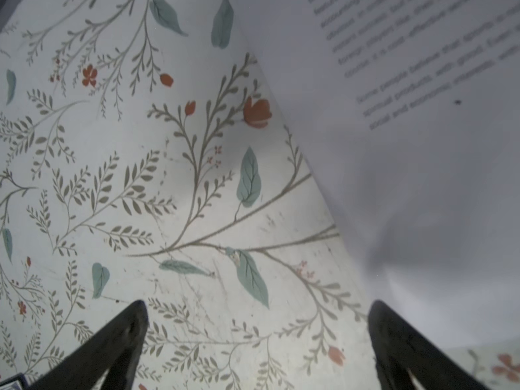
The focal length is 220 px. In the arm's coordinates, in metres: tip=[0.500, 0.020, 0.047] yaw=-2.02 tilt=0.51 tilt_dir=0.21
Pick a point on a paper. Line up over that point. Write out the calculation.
Paper: pixel (429, 91)
Where the gripper would land: (277, 276)
Offset right in the picture ≈ 0.069 m
Offset up in the picture ≈ 0.088 m
Picture right, in the arm's axes = (cos(yaw), sin(yaw)) = (cos(-2.02), sin(-2.02)) = (-0.434, -0.901)
Picture up, in the arm's axes = (-sin(yaw), cos(yaw)) = (0.901, -0.434)
Move = offset right · picture right + offset up · picture up = 0.069 · (-0.434, -0.901) + 0.088 · (0.901, -0.434) = (0.049, -0.100) m
Target = tip + move = (0.500, 0.020) + (0.049, -0.100) = (0.549, -0.080) m
Length of the move = √(0.049² + (-0.100)²) = 0.111 m
Lined up already (within 0.02 m)? 0.111 ≥ 0.02, so no
